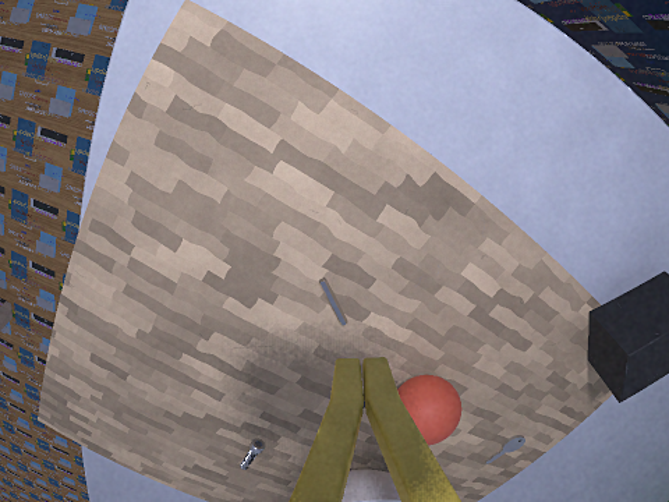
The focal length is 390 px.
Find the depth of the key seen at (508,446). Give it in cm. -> 32.6 centimeters
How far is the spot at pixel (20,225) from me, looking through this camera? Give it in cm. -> 112.2 centimeters
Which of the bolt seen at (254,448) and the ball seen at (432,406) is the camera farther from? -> the bolt
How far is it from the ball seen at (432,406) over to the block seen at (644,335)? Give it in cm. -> 16.4 centimeters
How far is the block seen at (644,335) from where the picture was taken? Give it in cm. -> 21.6 centimeters
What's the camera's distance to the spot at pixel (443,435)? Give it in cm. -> 23.6 centimeters
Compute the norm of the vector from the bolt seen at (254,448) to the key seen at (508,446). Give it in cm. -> 23.9 centimeters
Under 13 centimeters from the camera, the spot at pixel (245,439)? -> no
